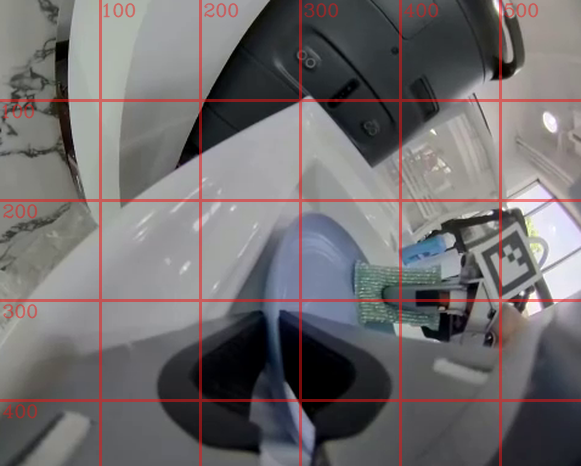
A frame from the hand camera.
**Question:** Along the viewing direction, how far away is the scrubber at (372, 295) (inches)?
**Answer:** ~9.9 inches

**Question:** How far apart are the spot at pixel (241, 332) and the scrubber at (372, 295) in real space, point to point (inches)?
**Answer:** ~8.9 inches

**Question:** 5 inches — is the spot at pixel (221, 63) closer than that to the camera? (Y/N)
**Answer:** N

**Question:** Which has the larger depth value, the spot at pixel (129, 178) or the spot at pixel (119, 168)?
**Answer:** the spot at pixel (129, 178)

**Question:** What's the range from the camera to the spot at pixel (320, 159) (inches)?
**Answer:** ~9.9 inches

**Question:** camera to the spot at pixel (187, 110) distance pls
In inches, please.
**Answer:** ~12.7 inches

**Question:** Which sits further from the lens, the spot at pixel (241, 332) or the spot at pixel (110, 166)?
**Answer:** the spot at pixel (110, 166)

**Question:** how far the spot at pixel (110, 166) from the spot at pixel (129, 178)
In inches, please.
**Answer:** ~2.3 inches

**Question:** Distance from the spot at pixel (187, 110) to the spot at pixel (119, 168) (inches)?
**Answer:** ~7.9 inches

